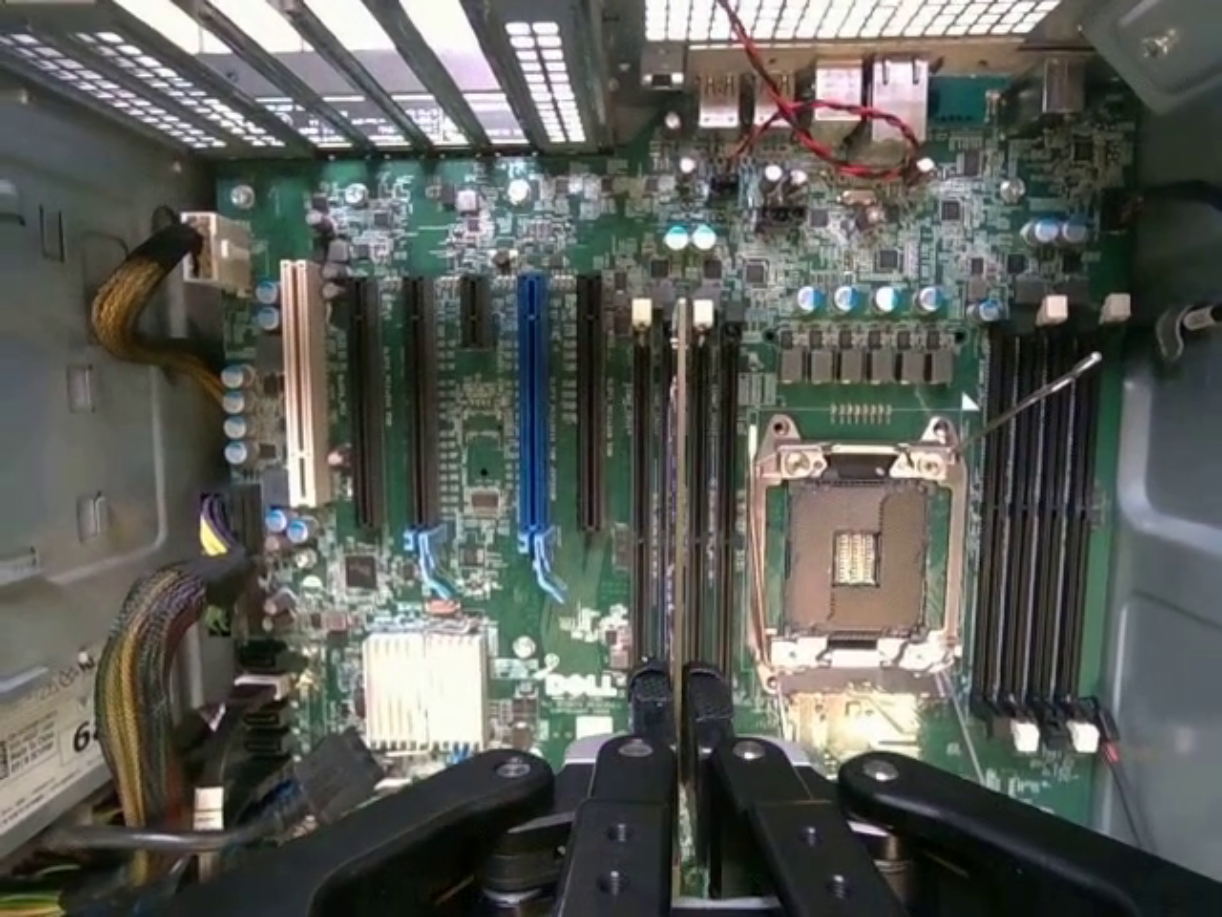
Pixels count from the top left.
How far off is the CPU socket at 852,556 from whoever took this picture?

About 27.1 cm from the camera.

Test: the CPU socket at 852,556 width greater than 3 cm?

yes

